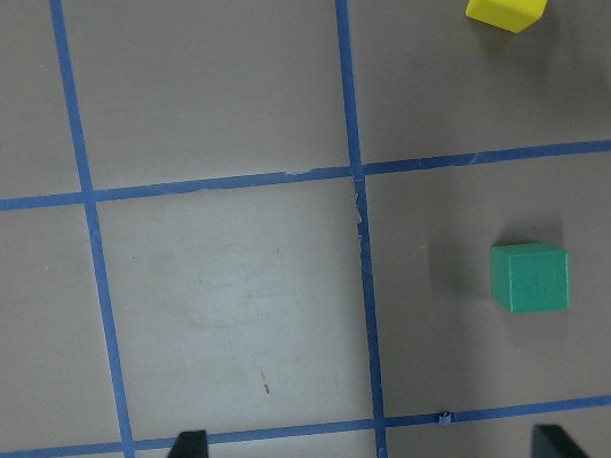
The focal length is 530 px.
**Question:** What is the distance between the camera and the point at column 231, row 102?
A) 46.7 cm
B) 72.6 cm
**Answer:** A

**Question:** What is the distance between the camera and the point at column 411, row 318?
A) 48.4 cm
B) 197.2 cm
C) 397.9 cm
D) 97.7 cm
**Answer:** A

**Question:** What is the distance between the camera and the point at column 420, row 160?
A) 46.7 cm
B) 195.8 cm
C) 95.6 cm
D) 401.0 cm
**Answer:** A

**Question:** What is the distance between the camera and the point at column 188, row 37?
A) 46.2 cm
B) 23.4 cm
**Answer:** A

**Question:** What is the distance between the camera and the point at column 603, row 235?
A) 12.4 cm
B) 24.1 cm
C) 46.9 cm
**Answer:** C

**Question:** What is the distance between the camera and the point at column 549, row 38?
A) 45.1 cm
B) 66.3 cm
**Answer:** A

